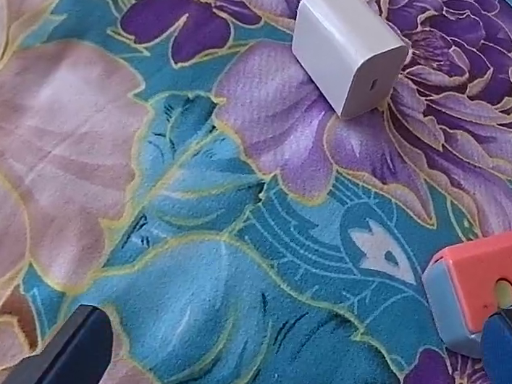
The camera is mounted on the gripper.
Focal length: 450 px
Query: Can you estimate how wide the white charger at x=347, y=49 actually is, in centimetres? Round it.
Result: Approximately 5 cm
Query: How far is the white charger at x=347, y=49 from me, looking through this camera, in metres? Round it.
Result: Approximately 0.16 m
